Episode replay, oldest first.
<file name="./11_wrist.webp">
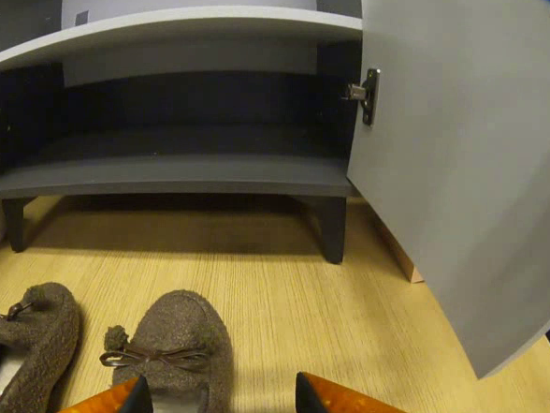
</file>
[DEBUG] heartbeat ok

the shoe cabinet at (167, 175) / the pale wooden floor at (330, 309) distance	25.1 centimetres
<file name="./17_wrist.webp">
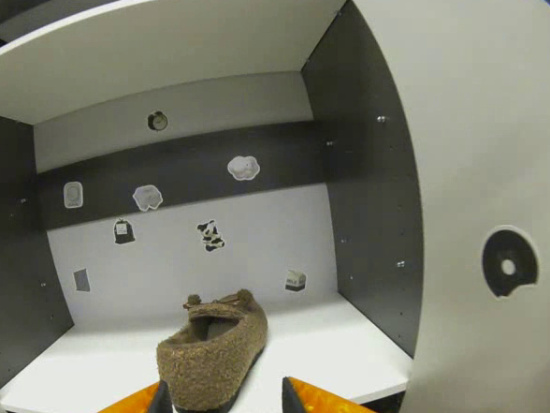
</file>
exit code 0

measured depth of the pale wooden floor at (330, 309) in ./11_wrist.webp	32.0 centimetres
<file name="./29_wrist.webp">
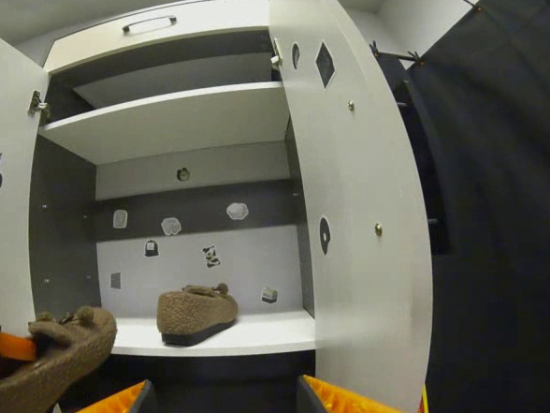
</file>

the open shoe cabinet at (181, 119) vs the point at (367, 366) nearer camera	the point at (367, 366)
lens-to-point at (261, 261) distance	69.5 centimetres
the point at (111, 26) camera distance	51.0 centimetres
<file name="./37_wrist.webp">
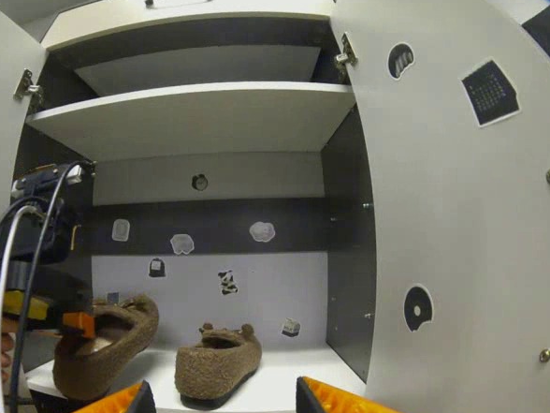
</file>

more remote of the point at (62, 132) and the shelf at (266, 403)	the point at (62, 132)
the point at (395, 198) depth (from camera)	29.3 centimetres
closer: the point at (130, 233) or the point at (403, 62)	the point at (403, 62)
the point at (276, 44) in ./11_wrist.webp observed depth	50.6 centimetres
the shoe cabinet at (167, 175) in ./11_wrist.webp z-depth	30.9 centimetres
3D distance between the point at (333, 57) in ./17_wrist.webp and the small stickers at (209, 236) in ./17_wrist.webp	36.4 centimetres
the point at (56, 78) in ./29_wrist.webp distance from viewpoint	49.6 centimetres
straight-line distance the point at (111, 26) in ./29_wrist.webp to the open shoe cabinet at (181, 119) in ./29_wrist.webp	35.4 centimetres
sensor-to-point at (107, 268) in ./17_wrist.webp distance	45.4 centimetres
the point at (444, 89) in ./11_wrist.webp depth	16.0 centimetres
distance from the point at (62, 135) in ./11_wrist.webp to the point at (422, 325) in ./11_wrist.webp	72.2 centimetres
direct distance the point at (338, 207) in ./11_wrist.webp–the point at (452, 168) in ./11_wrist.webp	20.6 centimetres
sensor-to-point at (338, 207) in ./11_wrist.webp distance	36.8 centimetres
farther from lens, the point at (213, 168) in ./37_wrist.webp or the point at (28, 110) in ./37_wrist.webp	the point at (213, 168) in ./37_wrist.webp
